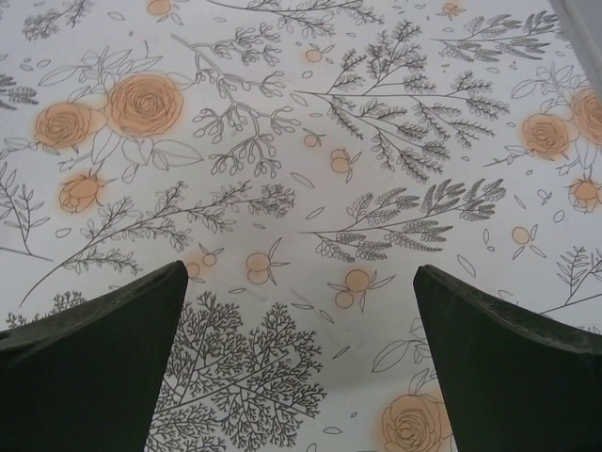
Input: What's the depth of the spot at <153, 172> in this frame?
Output: 7.2 inches.
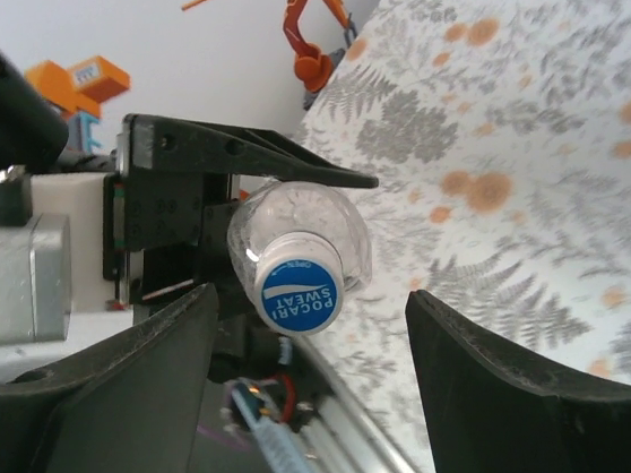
Input: What's the depth of the spot at <274, 265> in this frame?
Output: 5.5 inches.
